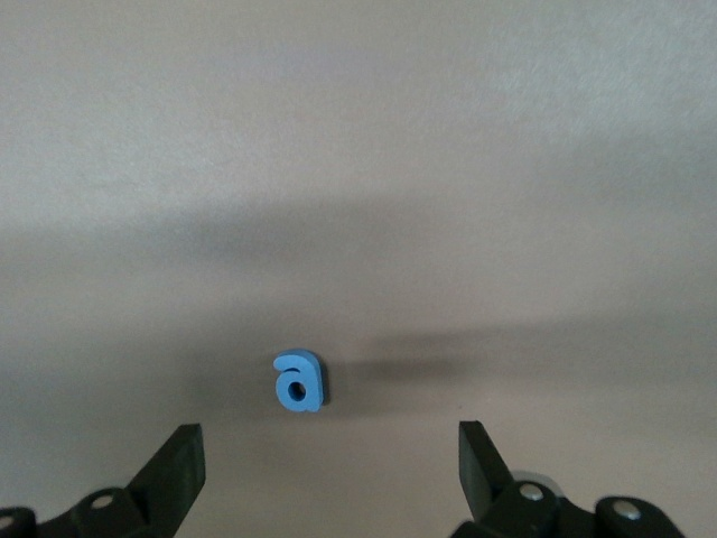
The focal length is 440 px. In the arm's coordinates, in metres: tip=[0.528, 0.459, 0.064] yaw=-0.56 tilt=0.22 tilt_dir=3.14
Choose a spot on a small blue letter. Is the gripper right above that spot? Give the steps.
Small blue letter: pixel (298, 383)
Where the gripper would land: (363, 355)
Offset right in the picture: about -0.035 m
Offset up in the picture: about -0.019 m
Picture right, in the arm's axes = (cos(yaw), sin(yaw)) = (cos(-0.56), sin(-0.56)) = (0.847, -0.531)
Picture up, in the arm's axes = (-sin(yaw), cos(yaw)) = (0.531, 0.847)
Move = offset right * picture right + offset up * picture up = -0.035 * (0.847, -0.531) + (-0.019) * (0.531, 0.847) = (-0.040, 0.002) m
Target = tip + move = (0.528, 0.459) + (-0.040, 0.002) = (0.488, 0.461) m
Distance to move = sqrt((-0.040)^2 + 0.002^2) = 0.040 m
Lined up (within 0.02 m)? 0.040 >= 0.02, so no
